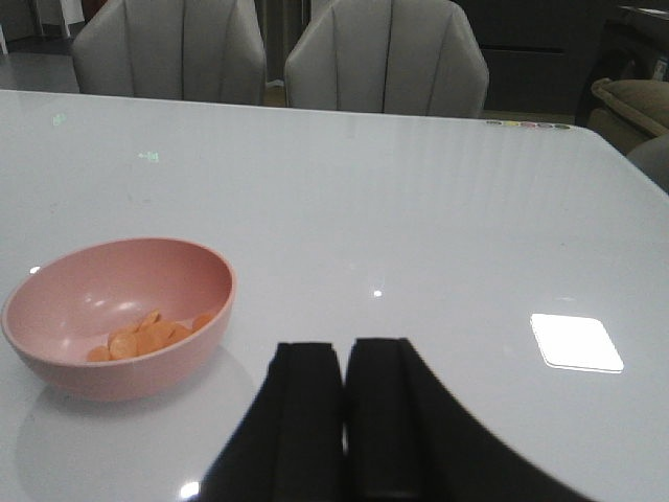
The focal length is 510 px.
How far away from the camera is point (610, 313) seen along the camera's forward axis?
424 mm

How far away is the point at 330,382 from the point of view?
0.098 m

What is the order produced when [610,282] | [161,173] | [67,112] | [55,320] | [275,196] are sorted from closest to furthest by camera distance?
[55,320], [610,282], [275,196], [161,173], [67,112]

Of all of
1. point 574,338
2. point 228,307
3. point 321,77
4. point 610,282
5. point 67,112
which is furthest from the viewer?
point 321,77

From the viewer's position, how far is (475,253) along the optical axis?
0.493m

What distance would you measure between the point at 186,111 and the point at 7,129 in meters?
0.268

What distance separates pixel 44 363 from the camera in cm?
27.2

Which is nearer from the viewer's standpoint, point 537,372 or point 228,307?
point 228,307

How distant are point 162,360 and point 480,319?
0.243 meters

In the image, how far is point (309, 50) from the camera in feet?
3.790

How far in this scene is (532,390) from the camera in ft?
1.137

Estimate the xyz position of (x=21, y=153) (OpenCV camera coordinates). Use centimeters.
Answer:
(-43.2, -11.8, 70.4)

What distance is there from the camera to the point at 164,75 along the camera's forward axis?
49.43 inches

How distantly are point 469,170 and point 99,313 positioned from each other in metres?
0.481

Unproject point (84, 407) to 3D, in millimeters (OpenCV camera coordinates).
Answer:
(-158, 103, 319)

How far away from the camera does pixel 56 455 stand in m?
0.290

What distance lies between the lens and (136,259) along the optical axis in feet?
1.262

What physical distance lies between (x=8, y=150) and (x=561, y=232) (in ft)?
2.370

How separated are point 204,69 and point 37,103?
42.0 cm

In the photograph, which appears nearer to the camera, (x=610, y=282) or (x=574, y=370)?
(x=574, y=370)

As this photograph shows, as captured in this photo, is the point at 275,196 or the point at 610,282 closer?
the point at 610,282

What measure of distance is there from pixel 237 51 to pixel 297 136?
0.528 metres

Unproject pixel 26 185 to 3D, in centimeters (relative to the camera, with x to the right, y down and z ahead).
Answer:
(-36.7, -6.4, 60.8)
